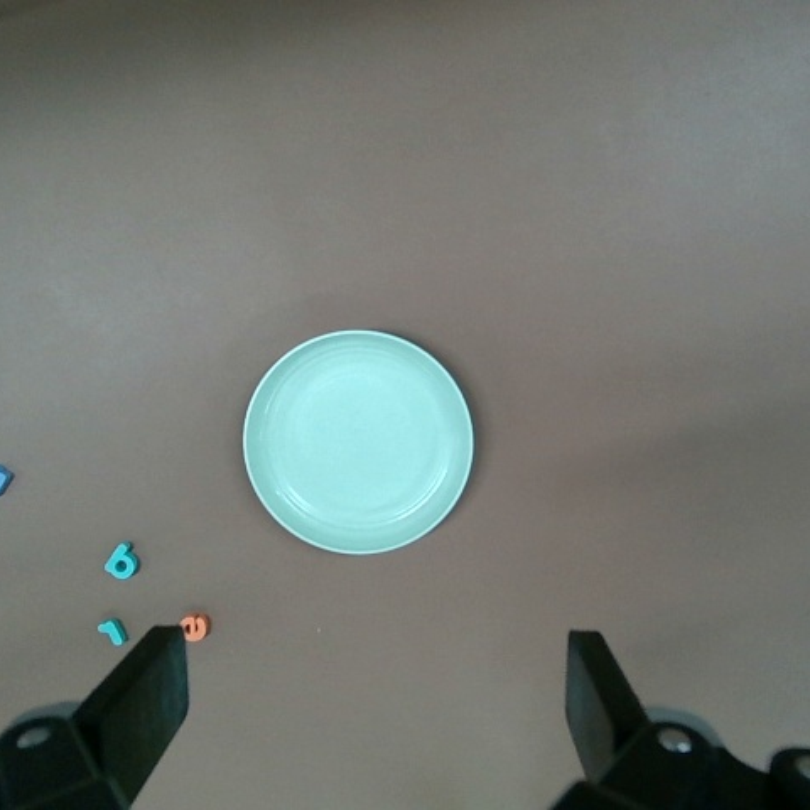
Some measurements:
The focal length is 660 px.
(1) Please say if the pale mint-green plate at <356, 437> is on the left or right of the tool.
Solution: Left.
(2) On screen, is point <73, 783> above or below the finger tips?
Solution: Below.
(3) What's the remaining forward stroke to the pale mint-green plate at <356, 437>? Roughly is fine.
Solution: 0.42 m.
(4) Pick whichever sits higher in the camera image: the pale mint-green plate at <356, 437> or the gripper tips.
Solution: The pale mint-green plate at <356, 437>.
